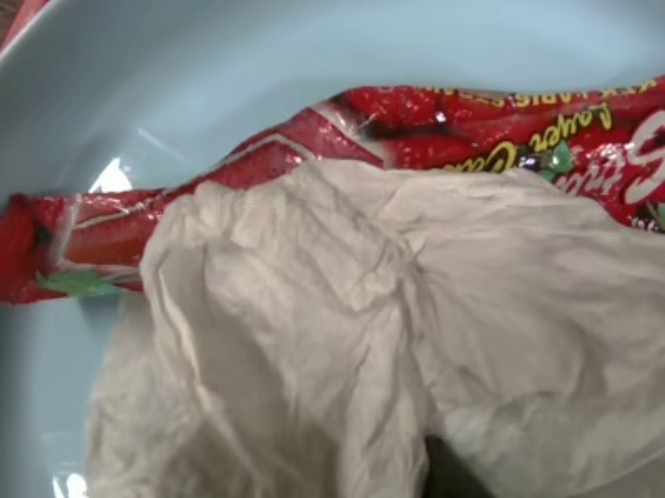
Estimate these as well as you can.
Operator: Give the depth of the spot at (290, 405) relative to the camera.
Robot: The depth is 3.3 in.
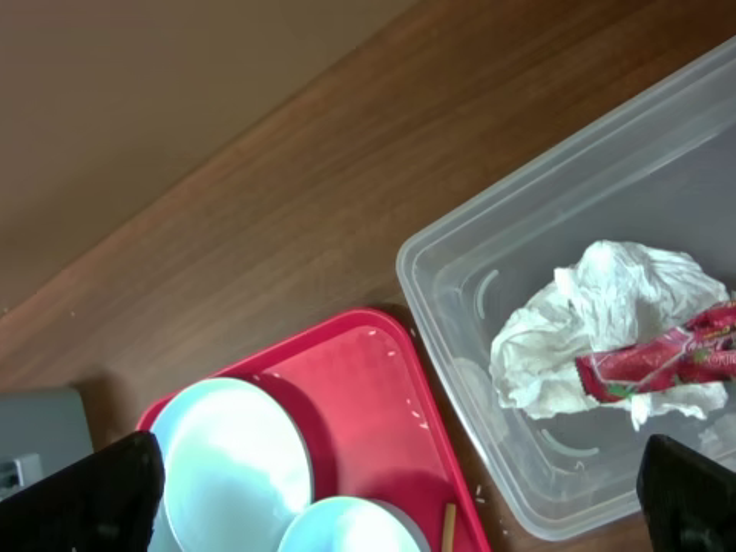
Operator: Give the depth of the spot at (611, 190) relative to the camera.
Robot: The depth is 13.9 in.
